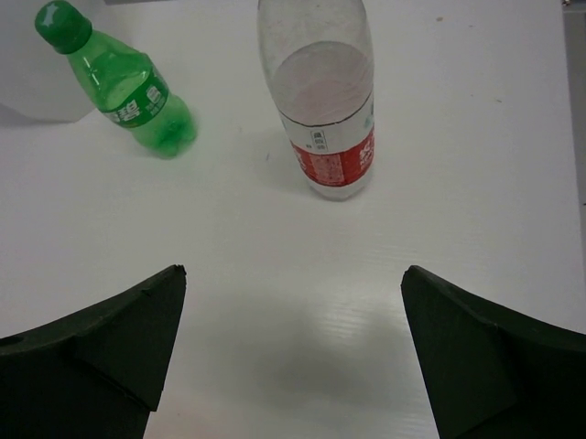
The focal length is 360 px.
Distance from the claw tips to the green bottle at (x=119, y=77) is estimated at 233 mm.
